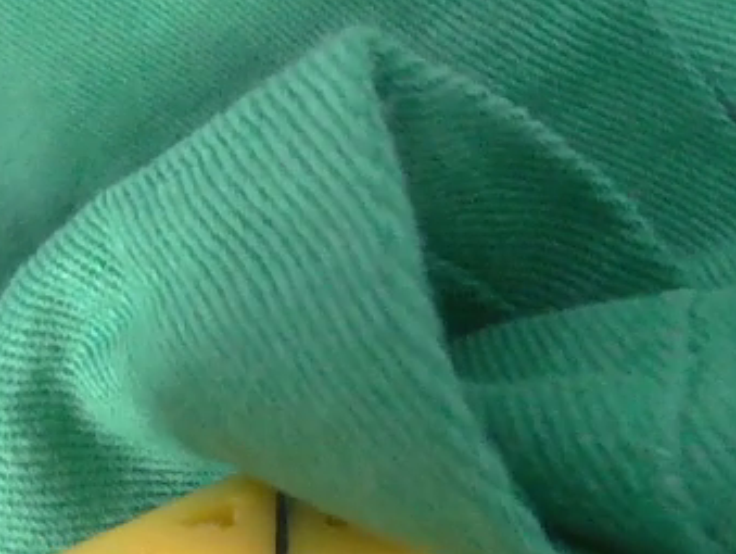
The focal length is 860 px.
Of the two, pixel (307, 183) and pixel (589, 285), which is closest to the camera?
=> pixel (307, 183)
Work out how far pixel (381, 448) is from the camera's viewpoint. Use cm. Leave out the unit.
=> 7.1
What's the z-distance of pixel (478, 233) from the camera in cm? Leave out the unit.
=> 10.9
Depth reading at pixel (632, 227) in cm? Leave out the unit.
=> 10.9
Depth estimate for pixel (109, 70), please. Use cm. Leave out the unit.
=> 13.9
